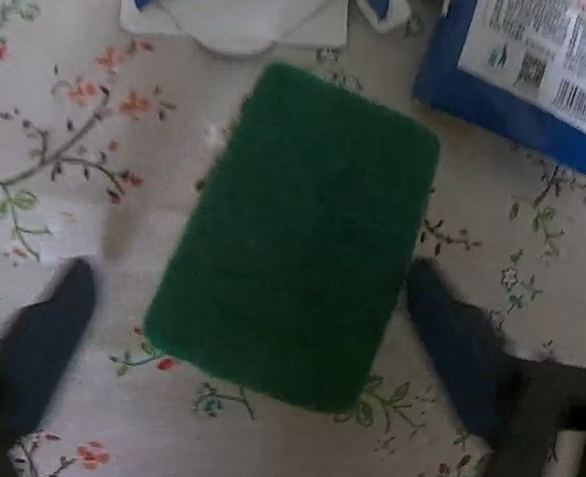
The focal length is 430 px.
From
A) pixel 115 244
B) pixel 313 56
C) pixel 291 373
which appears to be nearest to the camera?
pixel 291 373

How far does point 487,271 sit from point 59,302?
14.2 centimetres

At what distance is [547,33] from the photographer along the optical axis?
0.124m

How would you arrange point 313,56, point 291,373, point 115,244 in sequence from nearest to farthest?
1. point 291,373
2. point 115,244
3. point 313,56

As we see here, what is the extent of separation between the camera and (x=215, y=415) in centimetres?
12.7

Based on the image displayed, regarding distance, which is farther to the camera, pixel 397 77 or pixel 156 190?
pixel 397 77

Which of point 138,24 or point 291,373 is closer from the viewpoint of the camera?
point 291,373

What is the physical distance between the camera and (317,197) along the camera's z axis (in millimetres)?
110

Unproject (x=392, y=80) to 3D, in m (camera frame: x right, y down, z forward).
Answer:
(0.039, -0.059, 0.154)

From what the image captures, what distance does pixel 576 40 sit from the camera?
0.409 ft

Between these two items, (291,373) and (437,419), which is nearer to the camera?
(291,373)

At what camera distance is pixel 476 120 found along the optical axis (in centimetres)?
13.8

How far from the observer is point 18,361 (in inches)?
2.70

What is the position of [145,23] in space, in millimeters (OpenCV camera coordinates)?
(-53, -76, 134)

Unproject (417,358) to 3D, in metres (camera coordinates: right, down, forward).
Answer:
(0.044, 0.043, 0.144)

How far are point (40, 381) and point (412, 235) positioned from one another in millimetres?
98

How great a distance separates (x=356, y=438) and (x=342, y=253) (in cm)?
7.1

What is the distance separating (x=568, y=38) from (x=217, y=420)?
0.179 m

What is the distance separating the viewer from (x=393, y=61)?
156 millimetres

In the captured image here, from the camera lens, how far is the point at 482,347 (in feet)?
0.269

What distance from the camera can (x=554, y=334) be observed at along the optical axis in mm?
159

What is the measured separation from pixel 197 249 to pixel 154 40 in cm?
8.3

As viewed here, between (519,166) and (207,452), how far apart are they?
0.524 ft
